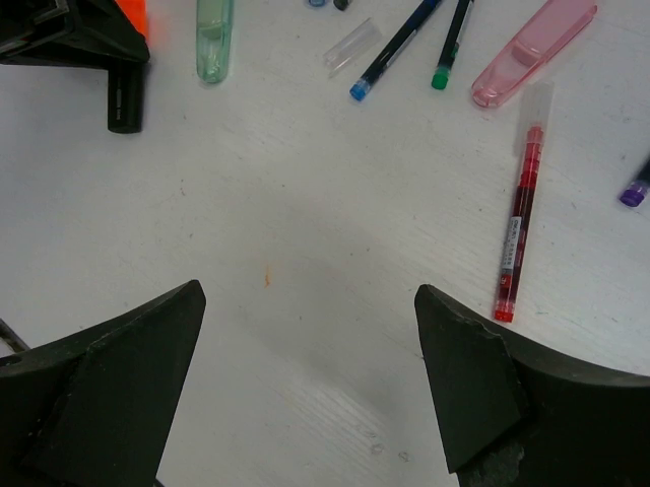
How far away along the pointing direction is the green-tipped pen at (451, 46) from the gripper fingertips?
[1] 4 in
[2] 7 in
2

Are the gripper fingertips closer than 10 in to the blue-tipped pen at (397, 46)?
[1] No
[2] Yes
2

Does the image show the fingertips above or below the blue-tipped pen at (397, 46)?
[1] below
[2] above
1

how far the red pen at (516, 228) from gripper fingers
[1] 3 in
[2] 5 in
2

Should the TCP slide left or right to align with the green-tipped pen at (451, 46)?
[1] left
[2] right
2

